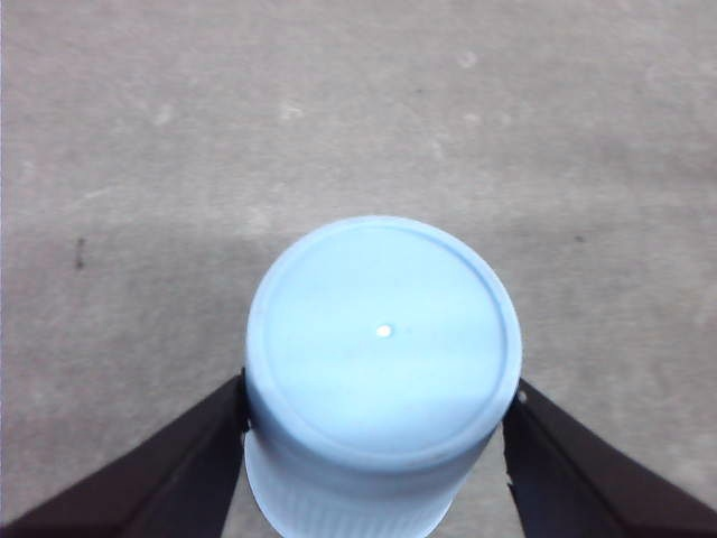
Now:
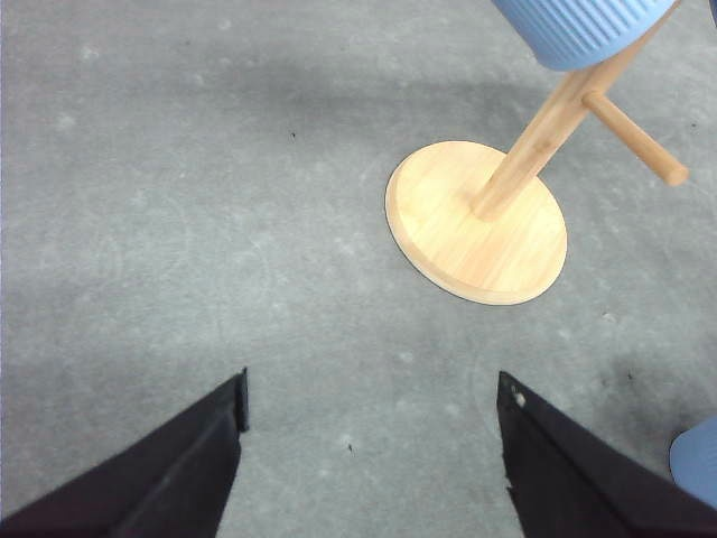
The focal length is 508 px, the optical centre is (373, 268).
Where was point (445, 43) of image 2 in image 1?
out of view
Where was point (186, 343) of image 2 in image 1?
out of view
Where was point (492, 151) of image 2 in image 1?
out of view
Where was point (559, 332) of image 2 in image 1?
out of view
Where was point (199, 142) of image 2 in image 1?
hidden
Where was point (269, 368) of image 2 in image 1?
out of view
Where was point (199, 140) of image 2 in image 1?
hidden
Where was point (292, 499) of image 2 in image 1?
out of view
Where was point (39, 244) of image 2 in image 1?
hidden
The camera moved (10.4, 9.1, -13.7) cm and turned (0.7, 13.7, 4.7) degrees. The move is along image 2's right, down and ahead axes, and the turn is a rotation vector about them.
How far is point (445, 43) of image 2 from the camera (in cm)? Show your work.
Match in image 1: out of view, so can't triangulate
Depth by eye ~ 53.0 cm
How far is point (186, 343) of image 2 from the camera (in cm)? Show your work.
Match in image 1: out of view, so can't triangulate
Depth by eye ~ 30.8 cm
